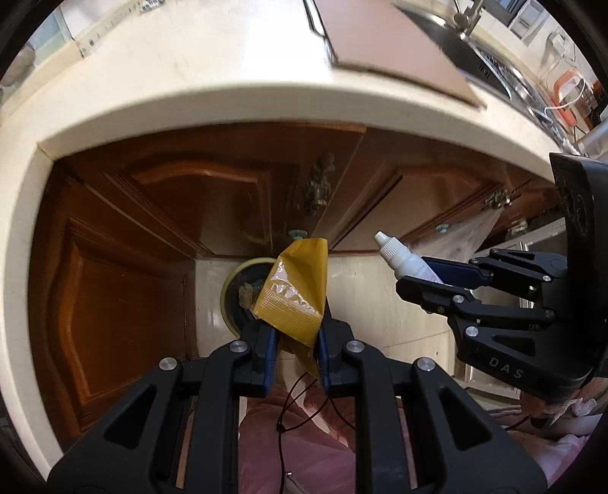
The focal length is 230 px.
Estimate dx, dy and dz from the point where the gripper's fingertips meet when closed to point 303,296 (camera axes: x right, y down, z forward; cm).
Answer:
(0.2, -1.2, -2.9)

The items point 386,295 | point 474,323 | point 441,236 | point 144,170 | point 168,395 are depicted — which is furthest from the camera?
point 386,295

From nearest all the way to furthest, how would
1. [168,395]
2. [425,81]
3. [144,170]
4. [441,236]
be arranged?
[168,395] < [425,81] < [144,170] < [441,236]

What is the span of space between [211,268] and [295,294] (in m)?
0.76

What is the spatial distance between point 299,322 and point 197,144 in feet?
0.61

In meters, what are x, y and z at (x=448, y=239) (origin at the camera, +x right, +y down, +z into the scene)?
(0.420, -0.014, 0.577)

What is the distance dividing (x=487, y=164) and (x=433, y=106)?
177mm

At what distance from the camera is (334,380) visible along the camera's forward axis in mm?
70

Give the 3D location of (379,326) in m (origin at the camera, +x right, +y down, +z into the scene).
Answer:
(0.300, 0.314, 0.822)

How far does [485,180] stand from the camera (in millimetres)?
284

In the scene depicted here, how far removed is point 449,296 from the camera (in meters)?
0.13

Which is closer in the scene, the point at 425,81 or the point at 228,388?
the point at 228,388

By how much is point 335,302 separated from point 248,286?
0.32 m

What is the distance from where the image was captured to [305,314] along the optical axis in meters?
0.10

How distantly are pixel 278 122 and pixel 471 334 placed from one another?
0.647 ft

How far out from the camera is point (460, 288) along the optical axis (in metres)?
0.13

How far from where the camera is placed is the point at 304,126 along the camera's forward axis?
18.2cm

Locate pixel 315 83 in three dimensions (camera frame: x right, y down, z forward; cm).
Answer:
(1.0, -11.4, 13.8)

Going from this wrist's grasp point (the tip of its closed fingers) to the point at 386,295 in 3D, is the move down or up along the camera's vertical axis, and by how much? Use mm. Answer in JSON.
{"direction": "down", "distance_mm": 163}

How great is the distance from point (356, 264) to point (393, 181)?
1.961 ft

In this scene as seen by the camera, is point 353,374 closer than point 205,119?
Yes

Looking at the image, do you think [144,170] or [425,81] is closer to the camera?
[425,81]

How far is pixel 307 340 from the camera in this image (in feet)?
0.31

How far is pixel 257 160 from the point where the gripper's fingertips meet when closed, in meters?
0.16

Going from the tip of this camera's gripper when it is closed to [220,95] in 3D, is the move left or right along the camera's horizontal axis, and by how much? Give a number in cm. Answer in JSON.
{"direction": "left", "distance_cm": 5.6}

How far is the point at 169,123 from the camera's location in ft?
0.49

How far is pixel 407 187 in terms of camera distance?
318 mm
